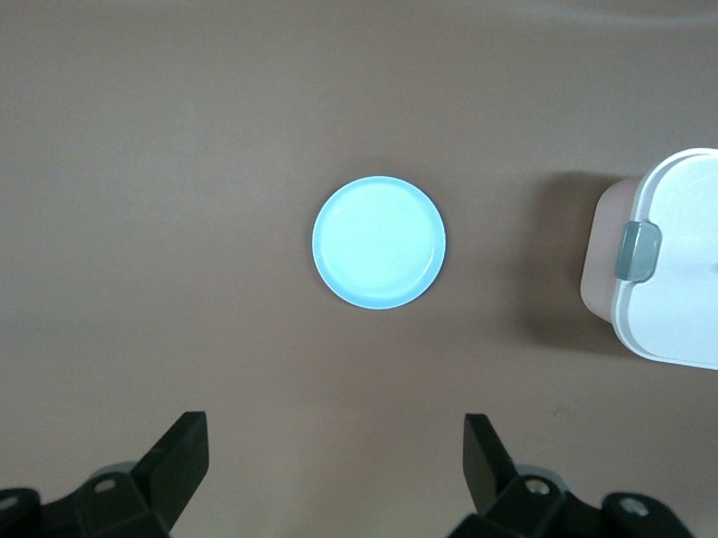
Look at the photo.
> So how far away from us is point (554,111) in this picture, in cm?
Looks like 60.0 cm.
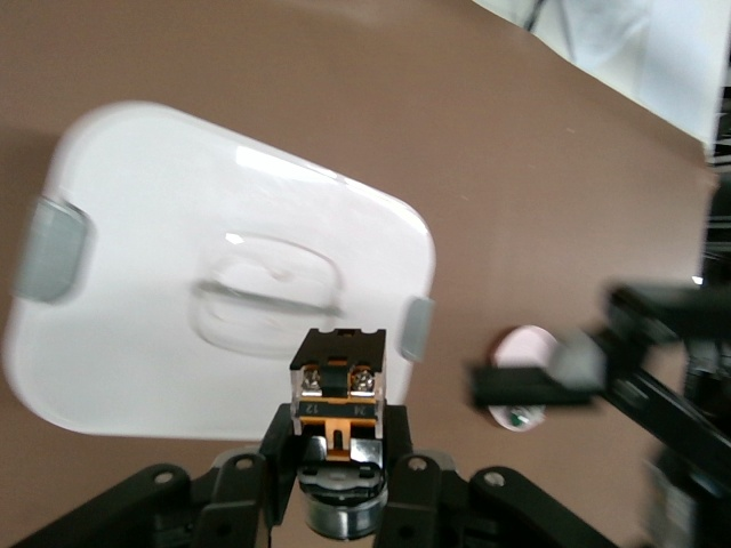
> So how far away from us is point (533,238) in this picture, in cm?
Looks like 76.7 cm.
